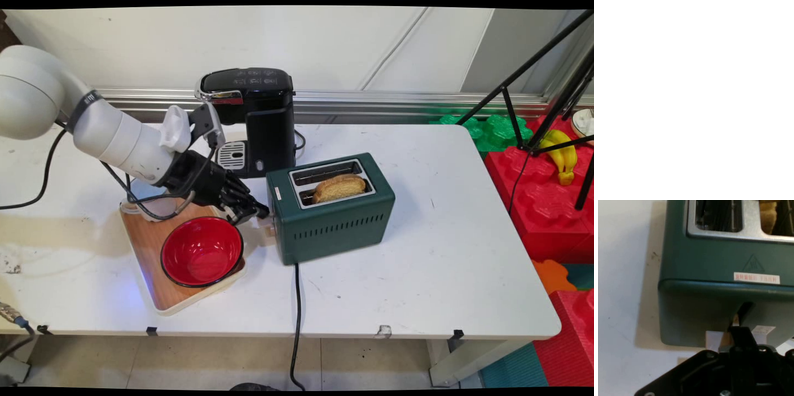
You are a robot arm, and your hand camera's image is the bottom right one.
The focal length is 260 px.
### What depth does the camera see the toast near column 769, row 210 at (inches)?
Around 7.9 inches.

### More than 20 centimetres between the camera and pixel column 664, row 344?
Yes.

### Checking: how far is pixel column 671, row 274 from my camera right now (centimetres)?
Around 17.1 centimetres.

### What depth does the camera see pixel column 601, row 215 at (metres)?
Around 0.381 metres.

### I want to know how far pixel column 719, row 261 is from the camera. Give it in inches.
Around 6.9 inches.

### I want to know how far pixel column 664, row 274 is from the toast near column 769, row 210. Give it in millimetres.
Around 97 millimetres.

